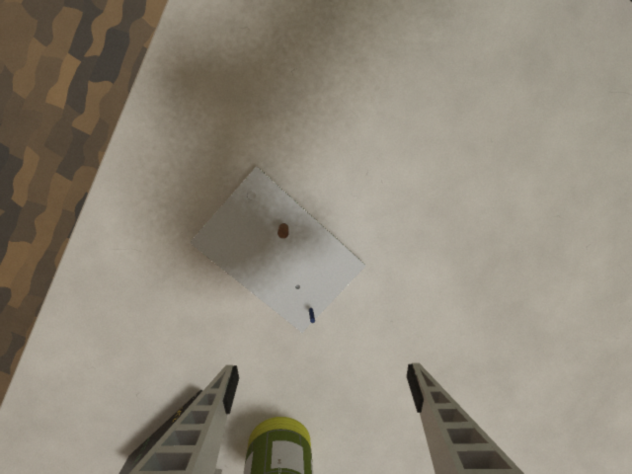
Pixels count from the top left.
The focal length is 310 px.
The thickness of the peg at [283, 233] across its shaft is 0.9 cm.
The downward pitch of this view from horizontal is 78 degrees.
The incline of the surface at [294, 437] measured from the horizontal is 90 degrees.
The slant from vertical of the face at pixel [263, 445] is 0 degrees.
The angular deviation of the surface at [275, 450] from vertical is 0 degrees.
